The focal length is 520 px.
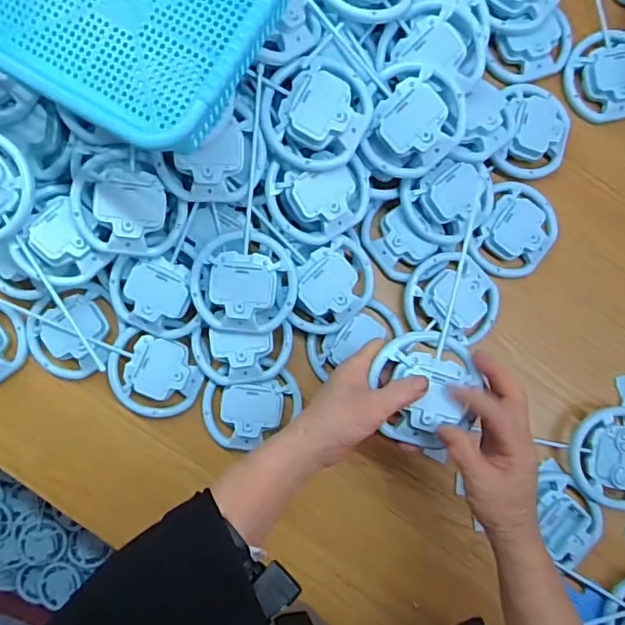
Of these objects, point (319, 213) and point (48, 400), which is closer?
point (319, 213)

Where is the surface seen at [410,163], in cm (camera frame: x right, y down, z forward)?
(10.1, -15.4, 53.9)

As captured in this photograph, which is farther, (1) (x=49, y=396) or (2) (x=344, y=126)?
(1) (x=49, y=396)

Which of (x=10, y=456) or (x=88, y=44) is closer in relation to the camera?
(x=88, y=44)

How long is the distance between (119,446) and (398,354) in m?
0.327

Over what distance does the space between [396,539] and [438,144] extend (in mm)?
421

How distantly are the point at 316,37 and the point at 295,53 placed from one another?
0.031 metres

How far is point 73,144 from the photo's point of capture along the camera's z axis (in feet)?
1.677

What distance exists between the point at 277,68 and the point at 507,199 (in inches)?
11.15

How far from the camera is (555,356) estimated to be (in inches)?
23.43

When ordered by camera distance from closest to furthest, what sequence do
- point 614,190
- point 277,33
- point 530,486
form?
point 530,486
point 277,33
point 614,190

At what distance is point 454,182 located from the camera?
53.9cm

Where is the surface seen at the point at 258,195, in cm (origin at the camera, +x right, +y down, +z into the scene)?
(-5.4, -11.8, 52.8)

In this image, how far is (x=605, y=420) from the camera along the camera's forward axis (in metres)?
0.557

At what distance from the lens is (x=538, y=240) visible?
569mm

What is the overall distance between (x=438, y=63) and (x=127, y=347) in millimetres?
422

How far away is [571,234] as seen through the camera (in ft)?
2.011

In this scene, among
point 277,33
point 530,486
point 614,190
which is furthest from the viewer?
point 614,190

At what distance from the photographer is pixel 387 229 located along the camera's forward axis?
0.566m

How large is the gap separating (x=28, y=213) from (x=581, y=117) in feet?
2.019

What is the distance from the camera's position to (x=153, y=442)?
1.857 feet

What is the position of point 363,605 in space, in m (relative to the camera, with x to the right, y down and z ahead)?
(0.056, 0.323, 0.565)

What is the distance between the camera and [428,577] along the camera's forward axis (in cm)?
57.0
